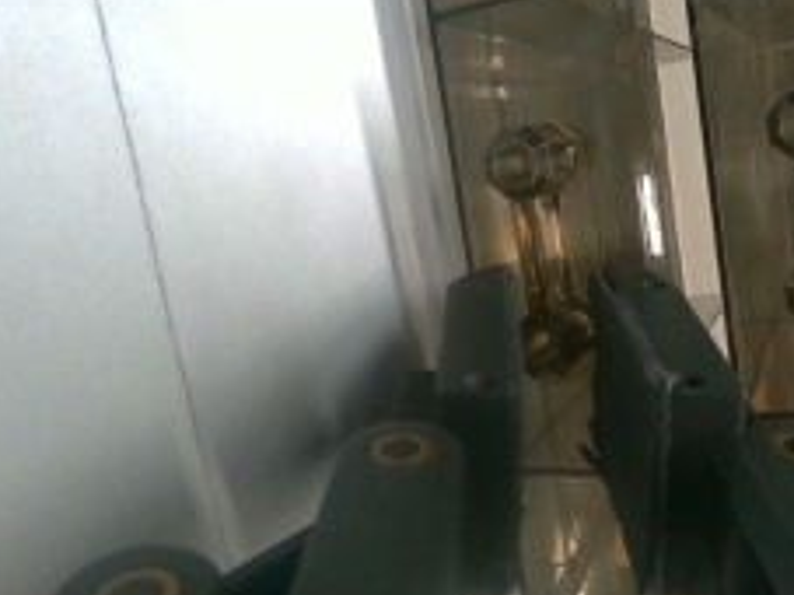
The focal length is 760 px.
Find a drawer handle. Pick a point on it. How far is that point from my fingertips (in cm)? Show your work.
Where the fingertips would meet: pixel (548, 330), depth ≈ 11.2 cm
Drawer handle: pixel (536, 246), depth ≈ 9.7 cm
Ahead = object depth − fingertip depth = 9.7 − 11.2 = -1.5 cm
Right of the fingertips ≈ -0.3 cm
Down from the fingertips ≈ -1.1 cm
Straight-line distance = √(ahead² + right² + down²) = √((-1.5)² + (-0.3)² + (-1.1)²) = 1.9 cm
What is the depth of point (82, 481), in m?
0.063
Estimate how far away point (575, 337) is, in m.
0.096
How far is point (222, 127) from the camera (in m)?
0.080
